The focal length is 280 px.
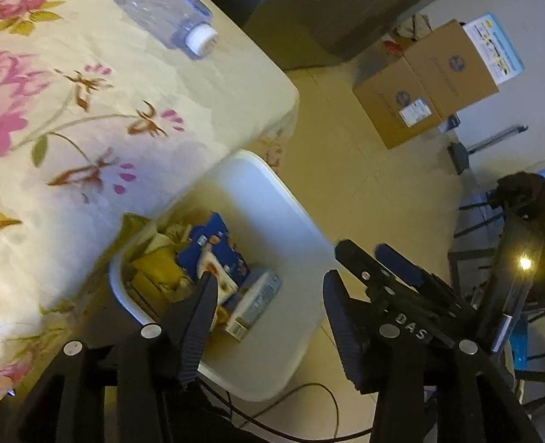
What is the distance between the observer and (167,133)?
8.27 inches

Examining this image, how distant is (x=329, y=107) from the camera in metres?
0.951

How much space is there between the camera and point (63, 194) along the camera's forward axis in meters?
0.149

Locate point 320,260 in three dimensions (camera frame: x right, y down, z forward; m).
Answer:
(0.067, 0.054, 0.373)

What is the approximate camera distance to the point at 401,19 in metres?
0.800

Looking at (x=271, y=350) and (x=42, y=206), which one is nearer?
(x=42, y=206)

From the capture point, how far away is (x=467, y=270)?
4.969ft

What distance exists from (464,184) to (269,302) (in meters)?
2.406

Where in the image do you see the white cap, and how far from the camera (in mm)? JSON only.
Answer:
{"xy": [199, 41], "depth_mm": 216}

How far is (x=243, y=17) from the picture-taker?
0.403m

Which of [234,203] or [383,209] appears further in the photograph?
[383,209]

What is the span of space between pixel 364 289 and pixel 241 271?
51.1 centimetres

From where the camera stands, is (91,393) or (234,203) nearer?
(91,393)

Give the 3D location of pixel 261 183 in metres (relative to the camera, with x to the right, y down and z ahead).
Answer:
(-0.014, -0.048, 0.343)

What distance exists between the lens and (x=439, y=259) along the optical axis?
1252 mm

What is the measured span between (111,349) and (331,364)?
713 mm

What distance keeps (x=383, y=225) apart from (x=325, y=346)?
512 millimetres

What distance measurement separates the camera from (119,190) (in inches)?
6.92
